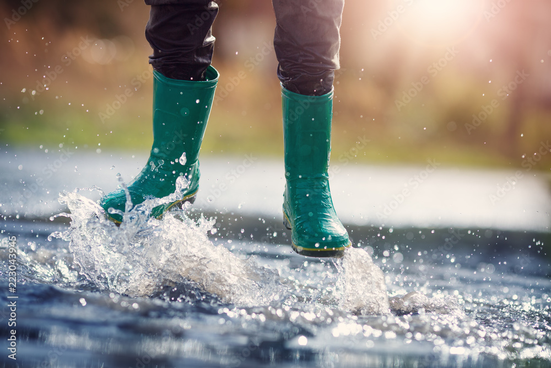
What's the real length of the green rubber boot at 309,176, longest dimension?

approx. 0.24 m

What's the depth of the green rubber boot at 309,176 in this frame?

approx. 1.35 m

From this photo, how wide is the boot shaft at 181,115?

approx. 0.08 m

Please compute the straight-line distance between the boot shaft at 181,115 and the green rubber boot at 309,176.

approx. 0.22 m

